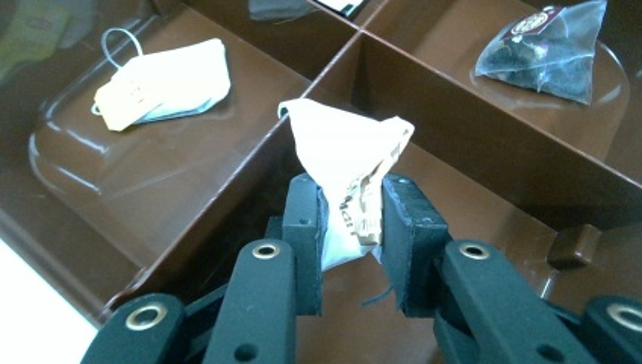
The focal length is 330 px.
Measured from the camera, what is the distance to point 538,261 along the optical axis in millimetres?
144

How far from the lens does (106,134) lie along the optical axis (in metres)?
0.159

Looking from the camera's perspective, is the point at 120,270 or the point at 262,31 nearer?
the point at 120,270

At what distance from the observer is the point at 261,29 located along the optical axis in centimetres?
16.5

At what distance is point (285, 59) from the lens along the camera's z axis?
173 mm

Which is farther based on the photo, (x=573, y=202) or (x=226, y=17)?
(x=226, y=17)

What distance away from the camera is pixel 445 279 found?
69mm

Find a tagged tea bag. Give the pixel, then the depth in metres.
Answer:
[162,87], 0.161 metres

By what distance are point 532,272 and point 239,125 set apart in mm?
150

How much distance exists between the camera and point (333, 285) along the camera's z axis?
13.9cm

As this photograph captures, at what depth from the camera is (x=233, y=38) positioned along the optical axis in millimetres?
182

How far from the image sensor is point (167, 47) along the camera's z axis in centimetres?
17.8

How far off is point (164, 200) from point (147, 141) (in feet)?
0.106

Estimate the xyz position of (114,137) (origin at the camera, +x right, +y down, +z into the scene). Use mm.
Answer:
(-101, -22, 159)

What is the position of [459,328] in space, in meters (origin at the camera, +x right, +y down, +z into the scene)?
(0.028, 0.030, 0.067)

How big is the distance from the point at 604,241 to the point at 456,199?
0.184 ft

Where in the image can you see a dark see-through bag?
[548,53]

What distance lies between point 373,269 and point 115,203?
0.391ft

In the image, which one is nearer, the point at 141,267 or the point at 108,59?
the point at 141,267
